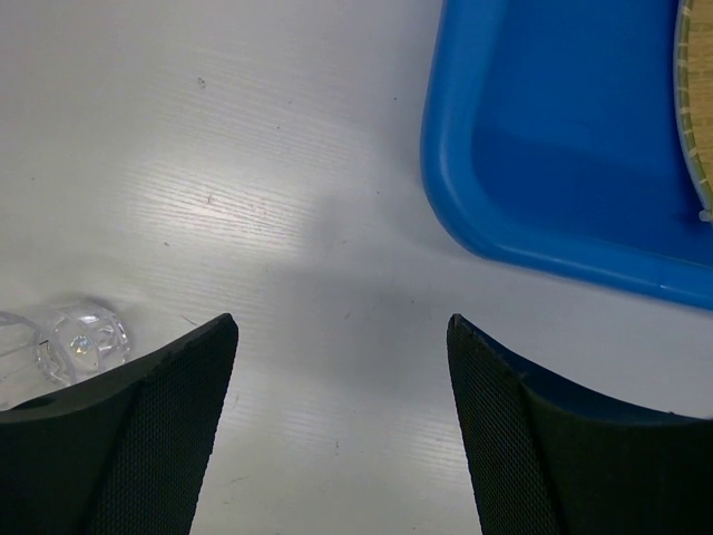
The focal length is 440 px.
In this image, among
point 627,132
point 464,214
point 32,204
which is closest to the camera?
point 464,214

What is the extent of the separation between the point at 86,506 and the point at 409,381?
28.2cm

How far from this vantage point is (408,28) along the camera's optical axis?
311 mm

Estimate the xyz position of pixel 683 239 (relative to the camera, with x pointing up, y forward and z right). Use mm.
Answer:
(26, 341, 258)

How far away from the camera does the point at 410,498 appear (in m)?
0.344

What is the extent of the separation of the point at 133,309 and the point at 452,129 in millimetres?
254

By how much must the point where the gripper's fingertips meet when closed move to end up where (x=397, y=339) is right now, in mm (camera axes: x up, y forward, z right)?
(-34, 182, 37)

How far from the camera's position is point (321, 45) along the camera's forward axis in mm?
306

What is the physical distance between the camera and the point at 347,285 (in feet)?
1.062

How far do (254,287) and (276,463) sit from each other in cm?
13.6

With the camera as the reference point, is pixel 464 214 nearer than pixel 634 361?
Yes

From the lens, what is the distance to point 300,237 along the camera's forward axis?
12.50 inches

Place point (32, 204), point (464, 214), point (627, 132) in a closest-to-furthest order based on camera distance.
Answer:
point (464, 214) < point (32, 204) < point (627, 132)

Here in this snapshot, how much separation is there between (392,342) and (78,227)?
0.239 metres

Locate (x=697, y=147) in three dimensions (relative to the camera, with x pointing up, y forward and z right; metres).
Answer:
(0.093, 0.325, 0.256)

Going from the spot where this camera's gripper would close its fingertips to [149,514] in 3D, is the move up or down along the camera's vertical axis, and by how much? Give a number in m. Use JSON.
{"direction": "down", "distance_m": 0.033}

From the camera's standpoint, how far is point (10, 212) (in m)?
0.298

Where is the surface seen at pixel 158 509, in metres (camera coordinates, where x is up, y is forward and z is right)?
(-0.051, 0.092, -0.042)

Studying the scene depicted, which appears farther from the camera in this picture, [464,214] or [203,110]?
[203,110]

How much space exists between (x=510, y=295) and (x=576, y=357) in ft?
0.248

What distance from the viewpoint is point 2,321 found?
0.304m

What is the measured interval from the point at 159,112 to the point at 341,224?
0.148m

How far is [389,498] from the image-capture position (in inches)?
13.46

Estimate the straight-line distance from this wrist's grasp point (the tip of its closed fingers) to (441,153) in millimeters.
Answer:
83

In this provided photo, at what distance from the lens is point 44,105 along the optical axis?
0.294 m

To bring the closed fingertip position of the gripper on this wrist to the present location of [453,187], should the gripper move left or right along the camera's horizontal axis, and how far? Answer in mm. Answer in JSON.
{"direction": "right", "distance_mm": 46}

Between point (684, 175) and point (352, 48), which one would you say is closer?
point (352, 48)
